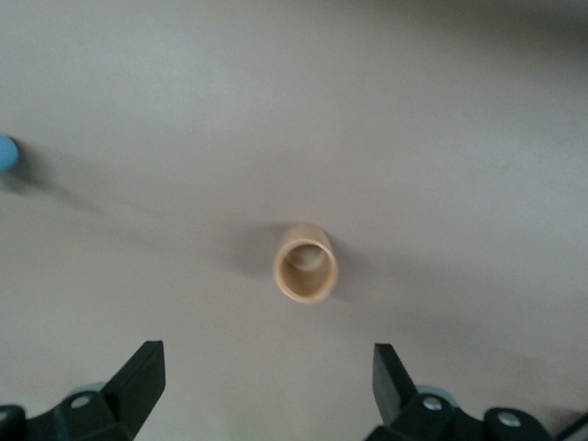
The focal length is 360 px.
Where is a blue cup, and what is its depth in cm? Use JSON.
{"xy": [6, 154], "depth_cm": 53.6}
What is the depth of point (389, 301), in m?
0.59
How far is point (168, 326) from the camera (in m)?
0.61
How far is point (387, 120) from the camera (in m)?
0.54
